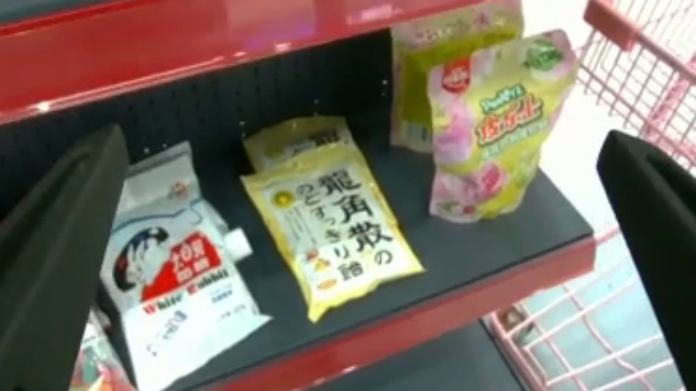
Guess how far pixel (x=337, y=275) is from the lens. 631mm
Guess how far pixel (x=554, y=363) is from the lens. 1107mm
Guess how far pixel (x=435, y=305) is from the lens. 650mm
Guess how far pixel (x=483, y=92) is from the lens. 612mm
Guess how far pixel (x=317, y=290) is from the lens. 621mm
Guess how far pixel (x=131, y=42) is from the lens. 268mm
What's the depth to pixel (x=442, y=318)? 665mm
